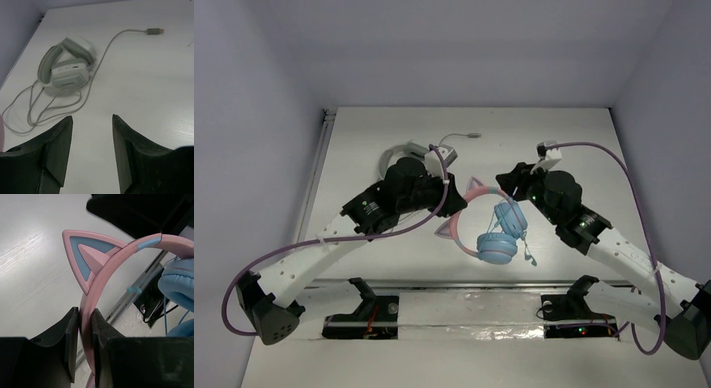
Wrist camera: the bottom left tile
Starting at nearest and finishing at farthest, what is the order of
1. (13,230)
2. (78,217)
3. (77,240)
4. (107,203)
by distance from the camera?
(77,240), (107,203), (13,230), (78,217)

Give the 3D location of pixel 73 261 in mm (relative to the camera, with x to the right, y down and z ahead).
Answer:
(-19, -24, 126)

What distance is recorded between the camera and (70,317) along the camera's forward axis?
115 millimetres

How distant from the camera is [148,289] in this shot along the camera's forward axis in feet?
1.747

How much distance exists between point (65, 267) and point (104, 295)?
5.35 inches

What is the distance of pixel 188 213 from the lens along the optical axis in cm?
15.4

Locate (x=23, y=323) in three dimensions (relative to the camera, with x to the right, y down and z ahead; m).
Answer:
(-0.164, 0.072, 0.345)

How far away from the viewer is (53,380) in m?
0.062

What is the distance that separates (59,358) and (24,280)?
0.339m

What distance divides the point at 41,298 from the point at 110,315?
199 mm

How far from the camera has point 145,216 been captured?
0.164 metres

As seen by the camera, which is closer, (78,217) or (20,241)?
(20,241)

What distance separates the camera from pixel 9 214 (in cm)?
36.5

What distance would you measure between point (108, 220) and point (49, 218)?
29.6 cm

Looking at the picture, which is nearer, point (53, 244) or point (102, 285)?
point (102, 285)

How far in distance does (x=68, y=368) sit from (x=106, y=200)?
156 millimetres

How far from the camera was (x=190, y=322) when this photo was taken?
187 millimetres

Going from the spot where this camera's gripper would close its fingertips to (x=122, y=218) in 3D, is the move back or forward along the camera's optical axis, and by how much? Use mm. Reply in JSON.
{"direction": "forward", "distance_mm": 22}

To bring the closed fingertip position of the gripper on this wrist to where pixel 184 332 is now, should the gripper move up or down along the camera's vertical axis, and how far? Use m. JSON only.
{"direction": "down", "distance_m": 0.030}

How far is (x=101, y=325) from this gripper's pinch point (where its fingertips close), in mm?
54

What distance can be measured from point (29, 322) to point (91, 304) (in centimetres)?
27.3

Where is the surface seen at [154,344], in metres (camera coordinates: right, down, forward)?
(0.012, 0.011, 0.033)

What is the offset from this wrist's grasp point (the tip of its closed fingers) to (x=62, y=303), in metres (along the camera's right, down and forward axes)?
(-0.075, 0.012, 0.246)

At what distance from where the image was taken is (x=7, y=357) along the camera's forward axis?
31mm

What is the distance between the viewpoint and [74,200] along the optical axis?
458mm

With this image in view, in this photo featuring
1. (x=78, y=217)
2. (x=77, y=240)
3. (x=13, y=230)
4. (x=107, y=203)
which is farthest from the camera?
(x=78, y=217)
